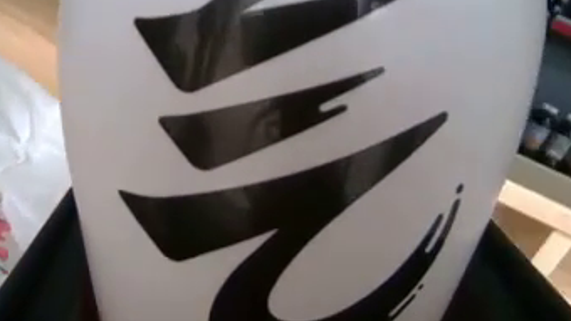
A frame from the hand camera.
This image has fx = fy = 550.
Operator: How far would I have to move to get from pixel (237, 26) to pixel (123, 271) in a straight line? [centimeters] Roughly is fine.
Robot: Approximately 4 cm.
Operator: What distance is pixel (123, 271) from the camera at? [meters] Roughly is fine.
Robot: The depth is 0.08 m.
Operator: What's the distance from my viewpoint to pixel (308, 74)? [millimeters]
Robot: It's about 63 mm away.
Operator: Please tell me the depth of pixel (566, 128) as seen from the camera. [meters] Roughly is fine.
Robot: It's about 1.79 m away.
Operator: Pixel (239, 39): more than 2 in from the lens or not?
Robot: Yes.
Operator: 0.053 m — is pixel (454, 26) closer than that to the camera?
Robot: No.
